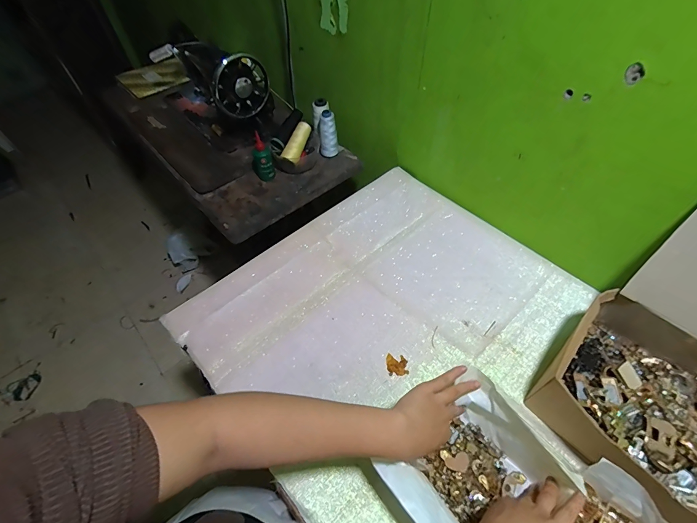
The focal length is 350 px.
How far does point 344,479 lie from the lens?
47.1cm

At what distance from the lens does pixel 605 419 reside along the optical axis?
451mm

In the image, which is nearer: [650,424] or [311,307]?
[650,424]

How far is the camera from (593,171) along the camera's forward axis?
1.716 feet

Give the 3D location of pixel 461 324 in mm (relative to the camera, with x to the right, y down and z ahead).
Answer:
(195, 109, 600)

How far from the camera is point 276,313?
24.67 inches

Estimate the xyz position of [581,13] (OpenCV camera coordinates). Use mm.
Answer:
(286, -305, 428)

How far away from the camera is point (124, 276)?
5.056 feet

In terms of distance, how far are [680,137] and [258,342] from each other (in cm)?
65.4

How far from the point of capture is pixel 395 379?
1.799 feet

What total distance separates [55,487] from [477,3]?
693 mm

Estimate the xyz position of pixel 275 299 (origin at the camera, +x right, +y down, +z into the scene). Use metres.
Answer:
(-0.135, 0.070, 0.641)

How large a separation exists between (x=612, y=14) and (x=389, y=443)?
54.9 centimetres

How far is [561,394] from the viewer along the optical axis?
0.436 m

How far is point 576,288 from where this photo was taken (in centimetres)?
62.3

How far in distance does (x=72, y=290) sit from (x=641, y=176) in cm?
189.0

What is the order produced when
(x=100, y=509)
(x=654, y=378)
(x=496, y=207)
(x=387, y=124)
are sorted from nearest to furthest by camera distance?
(x=100, y=509), (x=654, y=378), (x=496, y=207), (x=387, y=124)

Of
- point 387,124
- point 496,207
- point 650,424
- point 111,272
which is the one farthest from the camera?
point 111,272

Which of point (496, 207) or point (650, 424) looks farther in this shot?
point (496, 207)

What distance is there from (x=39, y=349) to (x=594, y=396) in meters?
1.816

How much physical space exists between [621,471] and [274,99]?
950mm

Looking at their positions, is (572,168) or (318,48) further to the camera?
(318,48)

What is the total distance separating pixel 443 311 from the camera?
2.025 ft
